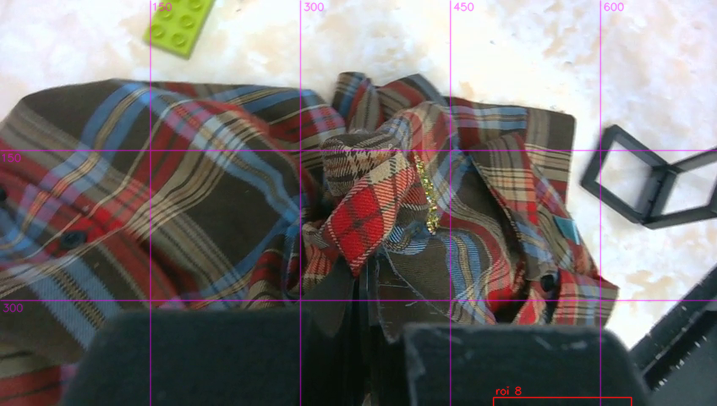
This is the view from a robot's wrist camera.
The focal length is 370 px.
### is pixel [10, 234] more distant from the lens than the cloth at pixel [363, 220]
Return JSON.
{"estimate": true}

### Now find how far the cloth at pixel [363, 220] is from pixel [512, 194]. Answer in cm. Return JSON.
{"estimate_cm": 17.0}

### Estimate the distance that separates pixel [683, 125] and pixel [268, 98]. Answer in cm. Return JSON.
{"estimate_cm": 41.1}

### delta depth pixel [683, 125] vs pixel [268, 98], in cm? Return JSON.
{"estimate_cm": 11.2}

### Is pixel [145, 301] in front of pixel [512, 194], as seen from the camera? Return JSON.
{"estimate": true}

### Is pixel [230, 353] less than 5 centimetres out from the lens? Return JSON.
{"estimate": true}

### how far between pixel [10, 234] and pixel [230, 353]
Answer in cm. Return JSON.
{"estimate_cm": 26.0}

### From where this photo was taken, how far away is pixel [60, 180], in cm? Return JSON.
{"estimate_cm": 20.7}

